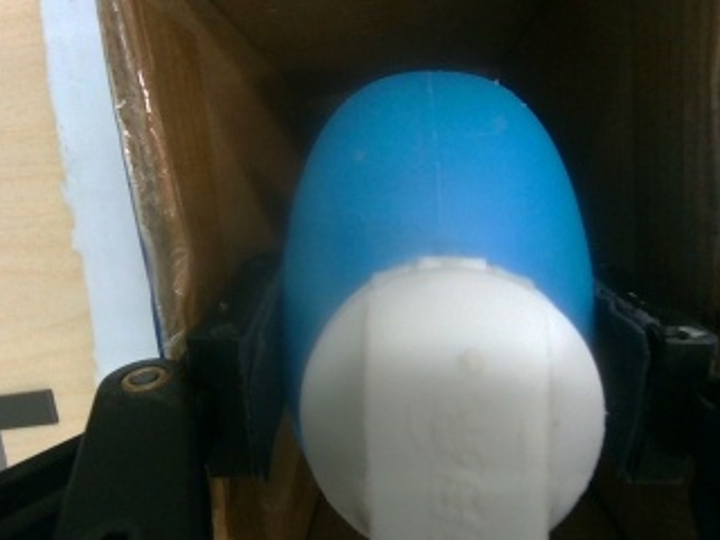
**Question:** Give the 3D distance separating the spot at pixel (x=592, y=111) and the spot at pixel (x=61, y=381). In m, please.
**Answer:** approximately 0.307 m

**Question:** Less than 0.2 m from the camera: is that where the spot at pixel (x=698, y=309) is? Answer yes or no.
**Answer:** yes

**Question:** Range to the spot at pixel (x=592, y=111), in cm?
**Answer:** approximately 12.0 cm

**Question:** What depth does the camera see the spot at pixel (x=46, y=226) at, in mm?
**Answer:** approximately 278 mm

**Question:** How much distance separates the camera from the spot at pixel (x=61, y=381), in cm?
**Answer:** approximately 29.0 cm

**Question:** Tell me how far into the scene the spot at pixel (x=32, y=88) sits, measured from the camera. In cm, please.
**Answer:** approximately 26.8 cm

